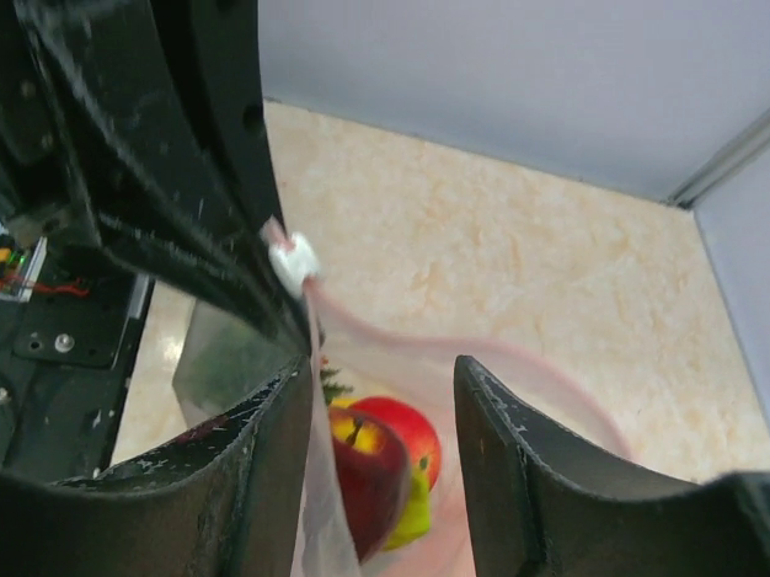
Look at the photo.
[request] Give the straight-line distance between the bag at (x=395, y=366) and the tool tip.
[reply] about 36.1 centimeters
